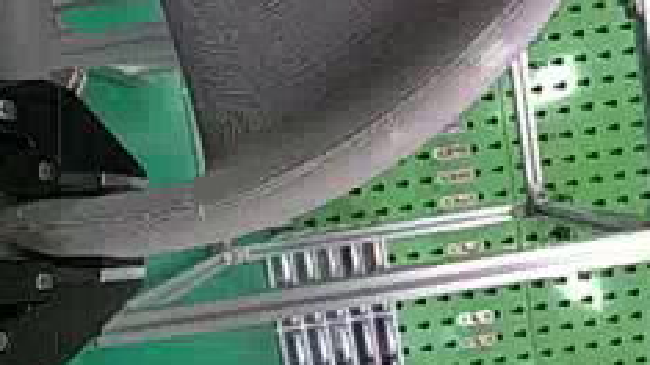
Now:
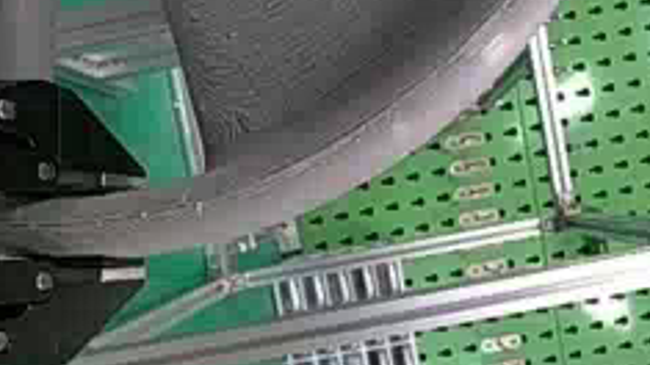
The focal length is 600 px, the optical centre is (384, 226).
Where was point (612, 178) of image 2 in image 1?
[583, 167]
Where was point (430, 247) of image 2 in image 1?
[412, 228]
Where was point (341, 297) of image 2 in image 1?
[329, 271]
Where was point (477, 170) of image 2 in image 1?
[459, 155]
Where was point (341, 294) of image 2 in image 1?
[329, 268]
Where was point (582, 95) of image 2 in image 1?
[559, 88]
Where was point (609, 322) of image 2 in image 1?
[575, 300]
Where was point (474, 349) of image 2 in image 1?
[450, 323]
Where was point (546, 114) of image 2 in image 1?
[521, 106]
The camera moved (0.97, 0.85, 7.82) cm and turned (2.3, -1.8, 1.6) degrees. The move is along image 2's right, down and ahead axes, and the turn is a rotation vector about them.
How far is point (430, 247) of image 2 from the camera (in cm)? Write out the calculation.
In image 1: (412, 228)
Lens distortion: small
With the camera's turn undone = (412, 228) rotated by (-2.3, 1.8, -1.6) degrees = (431, 251)
Shift in y = 251 - 247 = 4 px, too small to triangulate
Estimated depth ≈ 71.9 cm
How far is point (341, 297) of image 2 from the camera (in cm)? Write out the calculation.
In image 1: (329, 271)
Lens distortion: small
With the camera's turn undone = (329, 271) rotated by (-2.3, 1.8, -1.6) degrees = (349, 296)
Shift in x = 349 - 341 = 8 px, too small to triangulate
Estimated depth ≈ 101.2 cm
